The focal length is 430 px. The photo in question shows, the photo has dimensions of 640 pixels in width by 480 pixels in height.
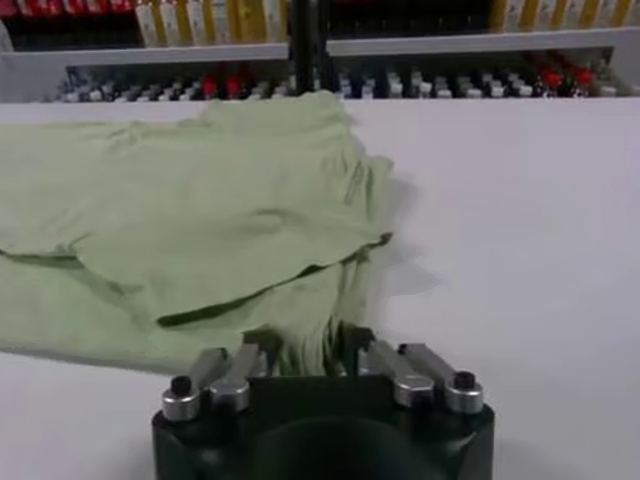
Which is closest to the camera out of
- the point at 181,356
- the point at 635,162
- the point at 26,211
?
the point at 181,356

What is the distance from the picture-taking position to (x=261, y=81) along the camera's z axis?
140.4 cm

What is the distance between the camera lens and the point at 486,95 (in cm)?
123.9

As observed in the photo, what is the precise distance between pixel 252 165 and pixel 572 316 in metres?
0.292

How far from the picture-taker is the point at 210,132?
489 millimetres

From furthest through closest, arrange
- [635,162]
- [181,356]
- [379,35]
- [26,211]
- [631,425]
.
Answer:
1. [379,35]
2. [635,162]
3. [26,211]
4. [181,356]
5. [631,425]

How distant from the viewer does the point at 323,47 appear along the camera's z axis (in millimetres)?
1146

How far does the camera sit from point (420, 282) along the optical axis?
283mm

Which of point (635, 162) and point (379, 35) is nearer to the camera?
point (635, 162)

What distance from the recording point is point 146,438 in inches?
7.83

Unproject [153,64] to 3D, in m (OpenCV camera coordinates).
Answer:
(-0.580, -0.608, 1.472)

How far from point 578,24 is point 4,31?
63.42 inches

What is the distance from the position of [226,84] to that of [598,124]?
1079 mm

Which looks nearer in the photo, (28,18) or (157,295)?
(157,295)

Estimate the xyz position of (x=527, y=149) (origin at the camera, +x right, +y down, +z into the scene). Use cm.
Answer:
(20.2, -8.8, 43.2)

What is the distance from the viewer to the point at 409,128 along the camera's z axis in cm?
47.9

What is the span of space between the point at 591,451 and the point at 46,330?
293 mm

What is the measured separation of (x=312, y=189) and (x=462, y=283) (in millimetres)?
155

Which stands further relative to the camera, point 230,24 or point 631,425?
point 230,24

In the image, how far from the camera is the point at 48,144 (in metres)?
0.479

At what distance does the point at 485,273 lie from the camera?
28.9 cm

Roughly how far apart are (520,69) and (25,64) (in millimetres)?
1502

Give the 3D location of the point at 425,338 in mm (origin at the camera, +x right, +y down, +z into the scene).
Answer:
(59, 56, 246)
